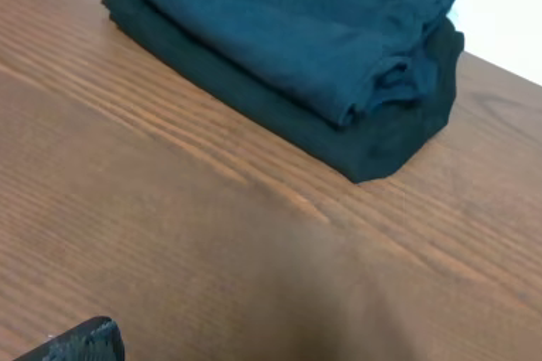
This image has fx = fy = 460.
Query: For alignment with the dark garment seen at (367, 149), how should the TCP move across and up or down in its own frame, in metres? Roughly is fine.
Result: right: 0.02 metres and down: 0.06 metres
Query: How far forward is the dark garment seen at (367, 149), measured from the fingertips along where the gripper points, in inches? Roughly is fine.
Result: approx. 10 inches
